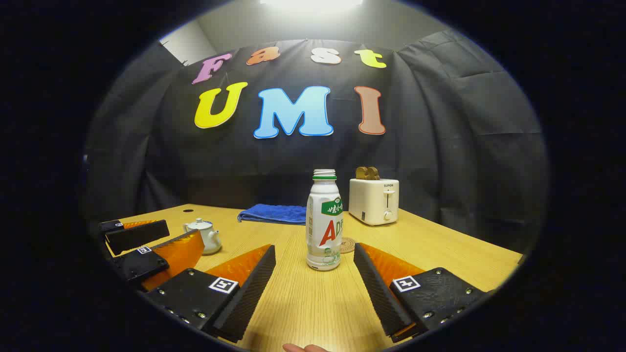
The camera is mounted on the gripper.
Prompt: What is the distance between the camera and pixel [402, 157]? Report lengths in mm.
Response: 663 mm.

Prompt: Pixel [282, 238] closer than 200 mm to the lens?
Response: No.

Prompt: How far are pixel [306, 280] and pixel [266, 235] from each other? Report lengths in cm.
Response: 22.6 cm.

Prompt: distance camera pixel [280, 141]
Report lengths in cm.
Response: 62.4 cm.

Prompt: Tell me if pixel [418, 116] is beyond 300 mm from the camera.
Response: Yes.

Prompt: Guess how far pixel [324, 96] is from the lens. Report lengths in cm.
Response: 61.6 cm.

